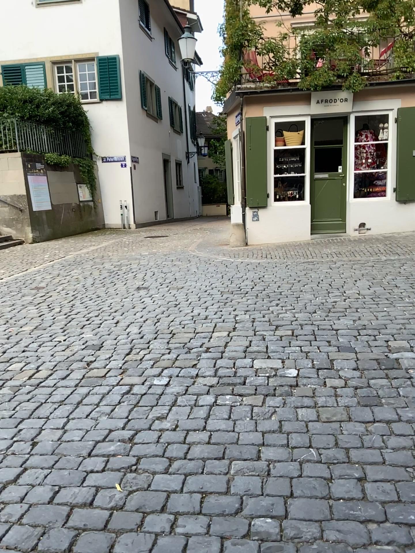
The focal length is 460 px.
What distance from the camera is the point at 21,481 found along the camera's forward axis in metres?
2.15

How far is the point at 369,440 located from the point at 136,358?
189 cm

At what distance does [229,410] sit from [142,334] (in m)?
1.63

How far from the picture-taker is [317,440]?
230 centimetres

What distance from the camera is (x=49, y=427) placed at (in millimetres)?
2611

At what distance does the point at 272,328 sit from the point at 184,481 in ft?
7.02

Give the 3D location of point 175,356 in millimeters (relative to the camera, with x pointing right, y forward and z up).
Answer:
(-258, 3562, -633)

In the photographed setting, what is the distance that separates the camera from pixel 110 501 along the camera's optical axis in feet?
6.44

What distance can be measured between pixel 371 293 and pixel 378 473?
10.2 ft

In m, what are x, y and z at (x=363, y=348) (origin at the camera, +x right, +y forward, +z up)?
(1.17, 3.46, -0.55)

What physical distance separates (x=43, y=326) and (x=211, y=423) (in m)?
2.71

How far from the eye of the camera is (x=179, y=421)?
2586 millimetres

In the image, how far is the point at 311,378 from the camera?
3.02 metres

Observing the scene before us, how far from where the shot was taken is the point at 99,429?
2.55m

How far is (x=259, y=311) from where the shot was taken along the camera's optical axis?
457cm

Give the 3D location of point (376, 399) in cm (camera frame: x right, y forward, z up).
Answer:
(97, 266, -72)

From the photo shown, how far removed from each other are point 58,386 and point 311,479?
6.18 feet

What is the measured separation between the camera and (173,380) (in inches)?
124
